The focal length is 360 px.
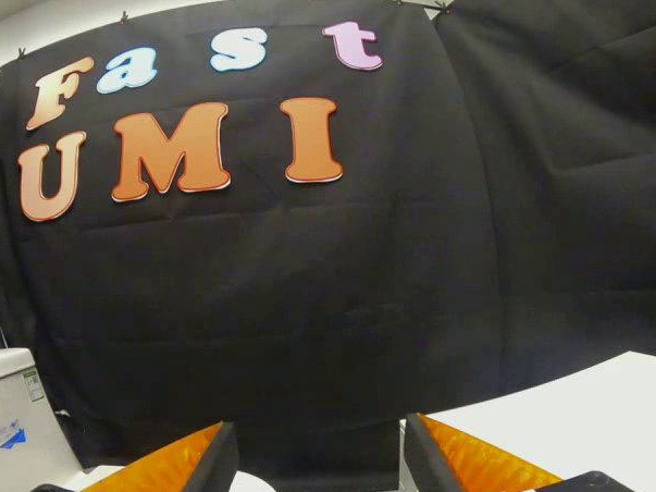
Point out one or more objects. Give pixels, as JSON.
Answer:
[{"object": "white table", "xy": [613, 410]}]

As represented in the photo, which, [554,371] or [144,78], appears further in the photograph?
[144,78]

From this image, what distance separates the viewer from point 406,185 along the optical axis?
1125 millimetres

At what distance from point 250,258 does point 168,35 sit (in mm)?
1166

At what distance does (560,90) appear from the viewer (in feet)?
2.979

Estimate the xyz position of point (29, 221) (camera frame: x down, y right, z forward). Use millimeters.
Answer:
(-152, -1141, 1018)

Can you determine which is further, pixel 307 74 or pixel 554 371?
pixel 307 74

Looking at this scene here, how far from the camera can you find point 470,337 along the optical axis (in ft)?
3.518

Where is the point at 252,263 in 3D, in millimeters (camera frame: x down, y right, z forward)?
(60, -227, 1062)

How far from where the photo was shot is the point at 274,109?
112.3 centimetres

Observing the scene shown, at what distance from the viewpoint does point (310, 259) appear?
3.537ft

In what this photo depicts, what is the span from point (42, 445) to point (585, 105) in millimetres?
1790

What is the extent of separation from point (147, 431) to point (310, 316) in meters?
0.781

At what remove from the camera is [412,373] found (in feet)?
3.470

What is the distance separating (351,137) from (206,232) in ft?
1.923

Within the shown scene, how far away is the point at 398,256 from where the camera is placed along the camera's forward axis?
109.7 cm

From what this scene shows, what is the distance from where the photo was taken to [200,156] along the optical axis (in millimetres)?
1079
